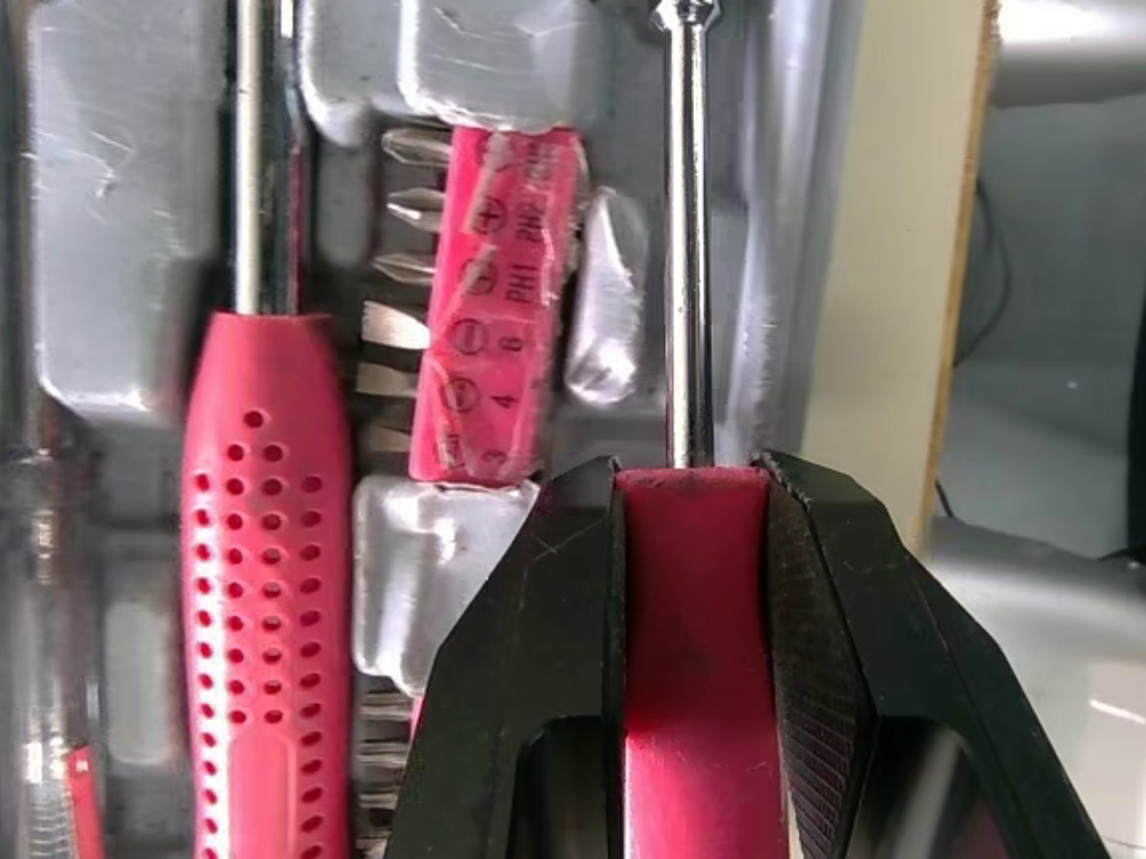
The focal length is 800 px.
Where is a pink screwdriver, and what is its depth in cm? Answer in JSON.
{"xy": [268, 439], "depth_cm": 10.4}
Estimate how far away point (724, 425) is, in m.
0.11
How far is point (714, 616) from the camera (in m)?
0.08
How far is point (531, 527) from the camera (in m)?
0.08
